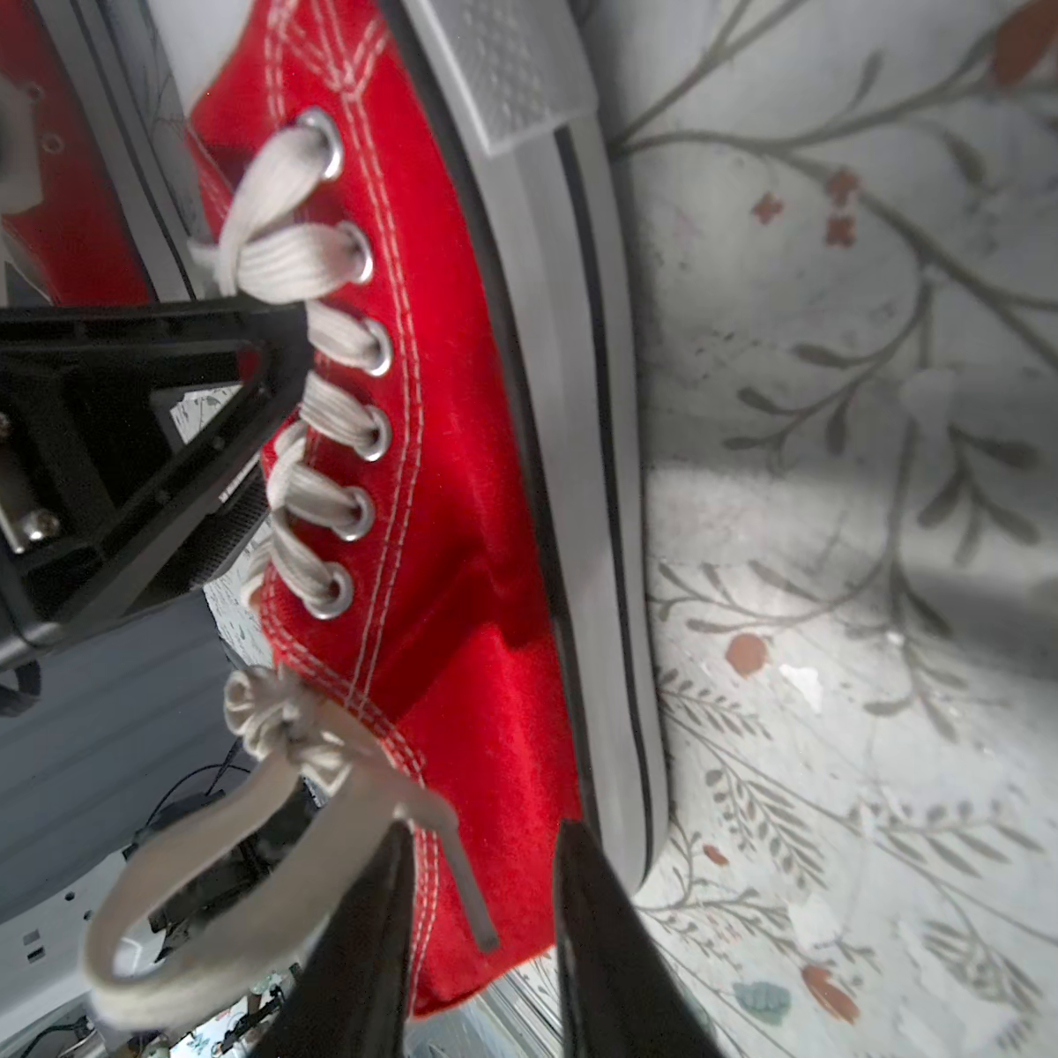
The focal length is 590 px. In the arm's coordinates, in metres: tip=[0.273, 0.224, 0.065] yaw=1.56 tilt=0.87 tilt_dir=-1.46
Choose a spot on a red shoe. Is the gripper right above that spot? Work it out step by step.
Red shoe: pixel (453, 560)
Spot straight below the gripper: (700, 672)
Error right in the image ≈ -0.034 m
Error up in the image ≈ 0.027 m
Image right, in the arm's axes = (cos(yaw), sin(yaw)) = (cos(1.56), sin(1.56)) = (0.011, 1.000)
Image up, in the arm's axes = (-sin(yaw), cos(yaw)) = (-1.000, 0.011)
Move = error right * image right + error up * image up = -0.034 * (0.011, 1.000) + 0.027 * (-1.000, 0.011) = (-0.027, -0.034) m
Target = tip + move = (0.273, 0.224) + (-0.027, -0.034) = (0.246, 0.190) m
Distance to move = sqrt((-0.027)^2 + (-0.034)^2) = 0.043 m
Lined up (within 0.02 m)? 0.043 >= 0.02, so no
